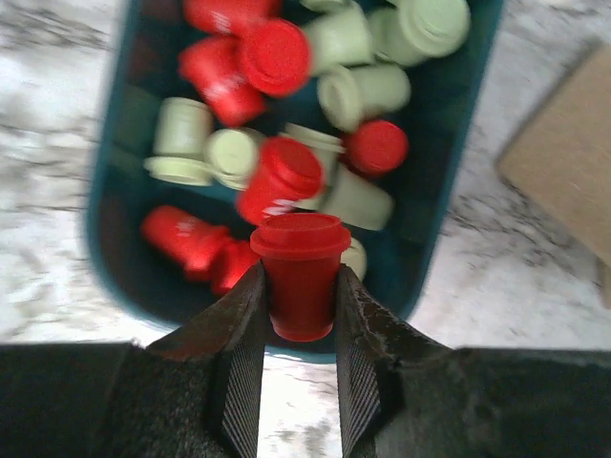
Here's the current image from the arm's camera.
Euclidean distance the surface at (x=393, y=133) to the basket wall seen at (x=103, y=191) = 5.7 inches
Euclidean distance the surface at (x=112, y=322) to the surface at (x=220, y=176) = 4.7 inches
Euclidean distance the surface at (x=476, y=86) to the surface at (x=297, y=157) = 3.6 inches
Euclidean distance the surface at (x=364, y=170) to the surface at (x=423, y=225) = 1.8 inches
camera range to the basket wall seen at (x=103, y=191) = 6.7 inches
the surface at (x=297, y=157) depth from viewpoint = 7.1 inches
estimated depth of the surface at (x=364, y=170) = 8.2 inches
